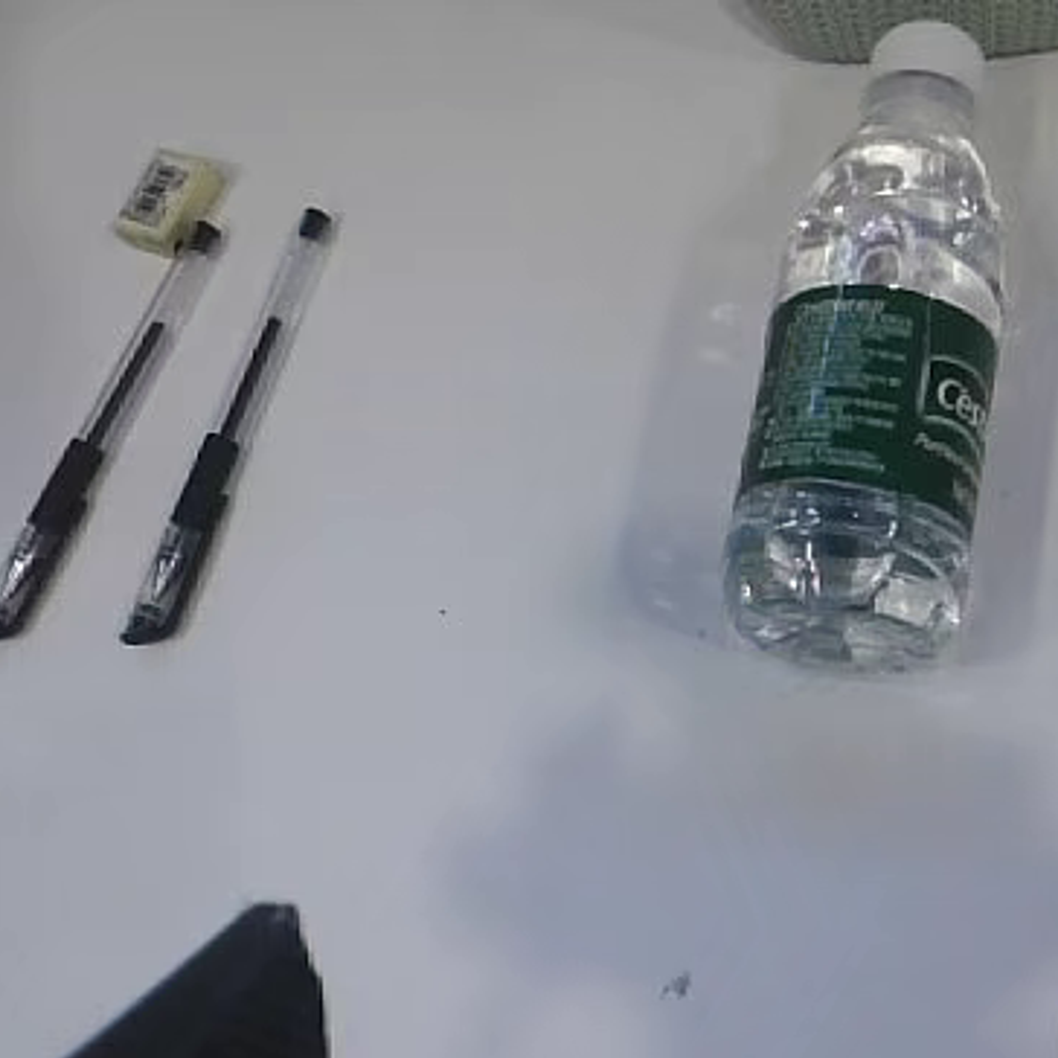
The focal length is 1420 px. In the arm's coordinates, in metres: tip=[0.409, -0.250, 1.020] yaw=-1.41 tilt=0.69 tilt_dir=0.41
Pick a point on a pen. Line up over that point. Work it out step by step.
Pen: pixel (7, 608)
Spot straight below the gripper: (865, 976)
Error right in the image ≈ -0.254 m
Error up in the image ≈ 0.111 m
Image right, in the arm's axes = (cos(yaw), sin(yaw)) = (cos(-1.41), sin(-1.41)) = (0.160, -0.987)
Image up, in the arm's axes = (-sin(yaw), cos(yaw)) = (0.987, 0.160)
Move = error right · image right + error up · image up = -0.254 · (0.160, -0.987) + 0.111 · (0.987, 0.160) = (0.069, 0.268) m
Target = tip + move = (0.409, -0.250) + (0.069, 0.268) = (0.478, 0.018) m
Distance to move = √(0.069² + 0.268²) = 0.277 m
Already lined up (within 0.02 m)? 0.277 ≥ 0.02, so no
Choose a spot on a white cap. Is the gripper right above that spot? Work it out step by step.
White cap: pixel (922, 45)
Spot straight below the gripper: (865, 976)
Error right in the image ≈ 0.025 m
Error up in the image ≈ 0.244 m
Image right, in the arm's axes = (cos(yaw), sin(yaw)) = (cos(-1.41), sin(-1.41)) = (0.160, -0.987)
Image up, in the arm's axes = (-sin(yaw), cos(yaw)) = (0.987, 0.160)
Move = error right · image right + error up · image up = 0.025 · (0.160, -0.987) + 0.244 · (0.987, 0.160) = (0.245, 0.014) m
Target = tip + move = (0.409, -0.250) + (0.245, 0.014) = (0.654, -0.236) m
Distance to move = √(0.245² + 0.014²) = 0.245 m
Lined up (within 0.02 m)? 0.245 ≥ 0.02, so no
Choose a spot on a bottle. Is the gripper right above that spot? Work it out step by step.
Bottle: pixel (864, 443)
Spot straight below the gripper: (865, 976)
Error right in the image ≈ 0.008 m
Error up in the image ≈ 0.121 m
Image right, in the arm's axes = (cos(yaw), sin(yaw)) = (cos(-1.41), sin(-1.41)) = (0.160, -0.987)
Image up, in the arm's axes = (-sin(yaw), cos(yaw)) = (0.987, 0.160)
Move = error right · image right + error up · image up = 0.008 · (0.160, -0.987) + 0.121 · (0.987, 0.160) = (0.121, 0.011) m
Target = tip + move = (0.409, -0.250) + (0.121, 0.011) = (0.530, -0.239) m
Distance to move = √(0.121² + 0.011²) = 0.121 m
Lined up (within 0.02 m)? 0.121 ≥ 0.02, so no
